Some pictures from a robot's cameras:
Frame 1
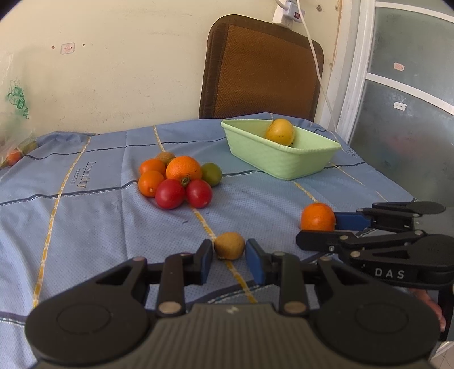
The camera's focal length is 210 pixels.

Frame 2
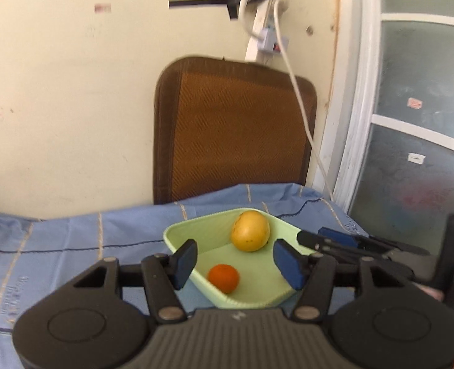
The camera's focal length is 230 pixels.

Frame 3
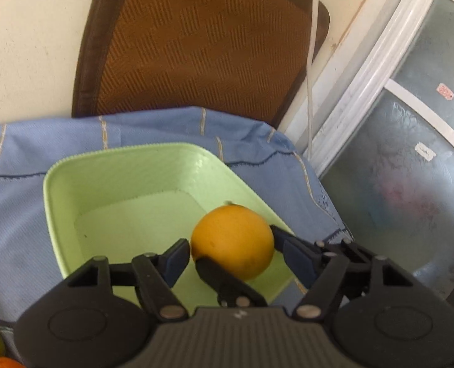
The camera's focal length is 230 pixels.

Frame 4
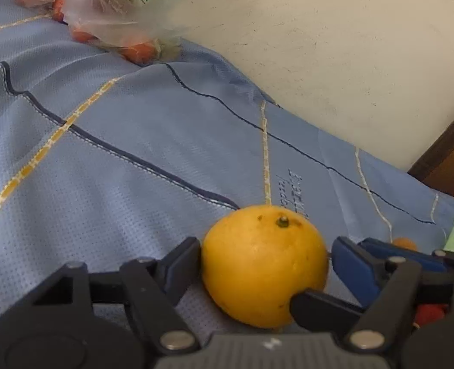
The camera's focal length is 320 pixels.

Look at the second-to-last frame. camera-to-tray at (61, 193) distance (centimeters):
14.8
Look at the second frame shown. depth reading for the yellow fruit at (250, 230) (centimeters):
31.2
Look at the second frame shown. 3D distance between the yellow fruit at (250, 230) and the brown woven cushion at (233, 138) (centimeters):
20.3
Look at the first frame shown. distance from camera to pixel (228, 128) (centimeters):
32.1
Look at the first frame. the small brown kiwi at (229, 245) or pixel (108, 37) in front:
small brown kiwi at (229, 245)
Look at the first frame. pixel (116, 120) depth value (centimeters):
40.1
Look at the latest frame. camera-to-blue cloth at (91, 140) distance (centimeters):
19.1
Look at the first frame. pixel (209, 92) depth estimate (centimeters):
44.4
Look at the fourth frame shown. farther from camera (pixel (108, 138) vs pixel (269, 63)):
pixel (269, 63)
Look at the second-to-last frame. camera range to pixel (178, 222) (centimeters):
22.2
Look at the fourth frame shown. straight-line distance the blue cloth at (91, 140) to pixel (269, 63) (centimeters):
29.1
